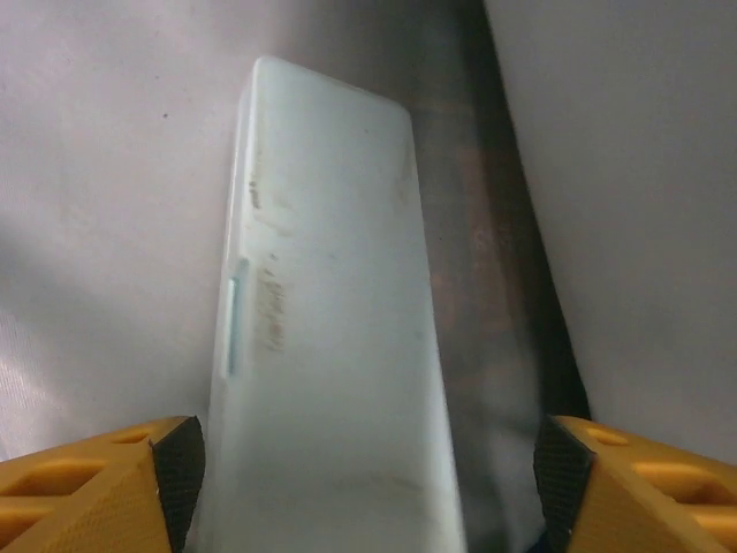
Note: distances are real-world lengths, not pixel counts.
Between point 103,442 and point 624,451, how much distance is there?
3.47 inches

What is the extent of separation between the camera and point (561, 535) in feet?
0.275

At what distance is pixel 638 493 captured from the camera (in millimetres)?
62

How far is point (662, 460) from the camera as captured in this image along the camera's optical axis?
0.071m

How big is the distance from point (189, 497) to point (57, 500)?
32 millimetres

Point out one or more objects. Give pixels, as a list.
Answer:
- pale blue oblong case (328,289)

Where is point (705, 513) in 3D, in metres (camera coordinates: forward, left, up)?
(0.058, -0.044, -0.031)

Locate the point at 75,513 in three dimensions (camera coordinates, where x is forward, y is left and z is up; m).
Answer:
(0.058, 0.037, -0.031)

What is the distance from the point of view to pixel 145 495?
73 millimetres

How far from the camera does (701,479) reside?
0.225ft

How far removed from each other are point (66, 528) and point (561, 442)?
78 mm

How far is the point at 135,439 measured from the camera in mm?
81

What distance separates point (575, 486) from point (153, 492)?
72 millimetres

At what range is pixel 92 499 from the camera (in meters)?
0.061

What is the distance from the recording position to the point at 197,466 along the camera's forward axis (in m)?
0.093
